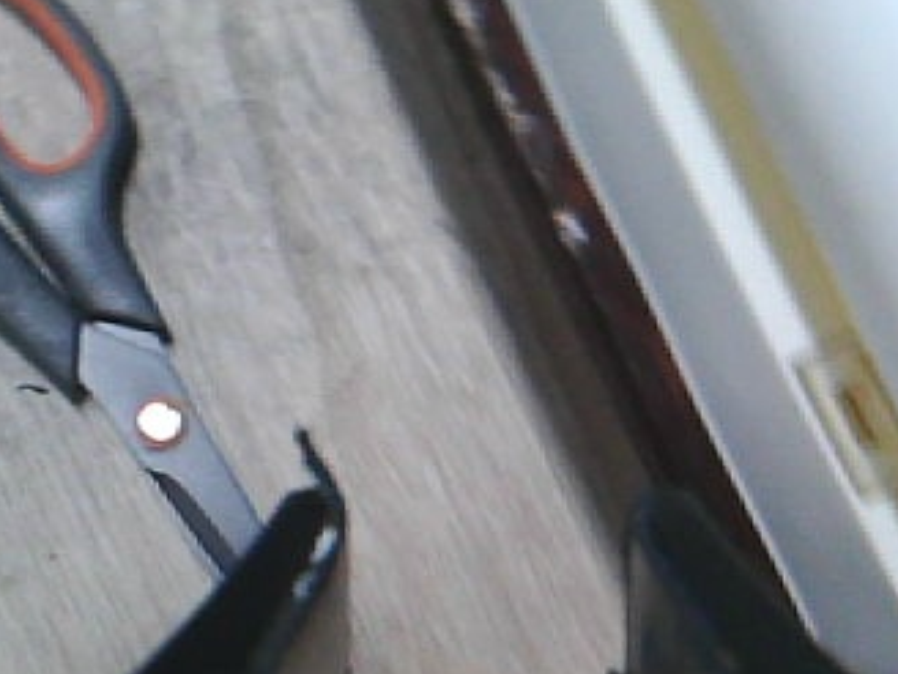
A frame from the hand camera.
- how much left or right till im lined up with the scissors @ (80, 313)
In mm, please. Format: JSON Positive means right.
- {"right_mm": -84}
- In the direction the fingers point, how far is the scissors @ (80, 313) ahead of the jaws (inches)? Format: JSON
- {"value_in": 5.5}
